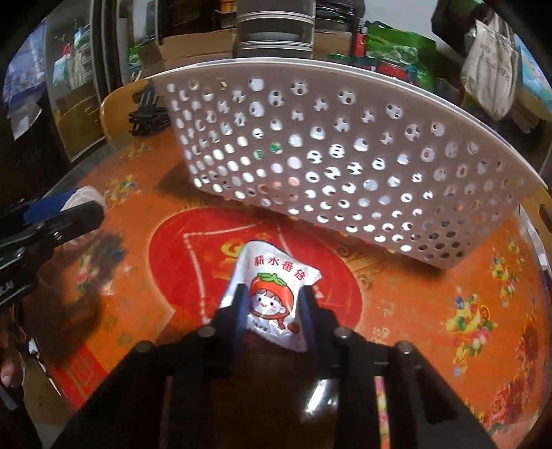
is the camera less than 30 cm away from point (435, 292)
Yes.
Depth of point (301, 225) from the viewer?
Roughly 18.1 cm.
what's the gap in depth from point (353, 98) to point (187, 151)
Roughly 7.9 cm.
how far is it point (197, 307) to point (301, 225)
Roughly 10.7 cm.
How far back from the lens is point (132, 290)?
Roughly 13.6 cm.
